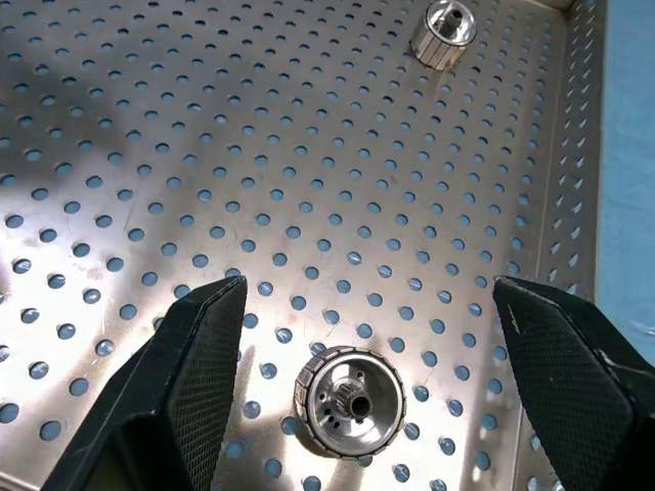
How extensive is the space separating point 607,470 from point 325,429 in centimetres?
9.4

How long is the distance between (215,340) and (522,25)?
320mm

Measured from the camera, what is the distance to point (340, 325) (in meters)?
0.166

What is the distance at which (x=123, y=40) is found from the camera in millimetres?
212

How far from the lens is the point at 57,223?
162mm

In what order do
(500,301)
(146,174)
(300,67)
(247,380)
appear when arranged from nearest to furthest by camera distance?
(500,301)
(247,380)
(146,174)
(300,67)

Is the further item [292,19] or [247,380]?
[292,19]

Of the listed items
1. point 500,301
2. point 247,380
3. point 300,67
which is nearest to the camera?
point 500,301

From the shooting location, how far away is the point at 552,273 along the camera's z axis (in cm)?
18.5

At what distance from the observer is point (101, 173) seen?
176 mm

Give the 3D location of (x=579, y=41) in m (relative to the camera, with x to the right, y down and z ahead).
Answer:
(0.168, -0.137, 0.261)

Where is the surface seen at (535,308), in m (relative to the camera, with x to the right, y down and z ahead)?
(0.044, 0.013, 0.083)

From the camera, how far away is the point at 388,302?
17.3 centimetres

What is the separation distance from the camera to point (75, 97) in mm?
191

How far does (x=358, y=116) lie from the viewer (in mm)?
219

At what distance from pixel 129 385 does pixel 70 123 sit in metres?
0.170

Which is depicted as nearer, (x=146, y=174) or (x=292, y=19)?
(x=146, y=174)

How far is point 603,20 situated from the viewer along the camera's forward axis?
24.4 cm

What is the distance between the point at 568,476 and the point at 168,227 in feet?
0.514

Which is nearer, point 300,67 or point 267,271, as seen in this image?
point 267,271

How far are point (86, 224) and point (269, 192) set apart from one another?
78mm

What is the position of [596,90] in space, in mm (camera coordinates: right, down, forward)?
(150, -88, 219)

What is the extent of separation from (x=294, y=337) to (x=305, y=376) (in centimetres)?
1.8
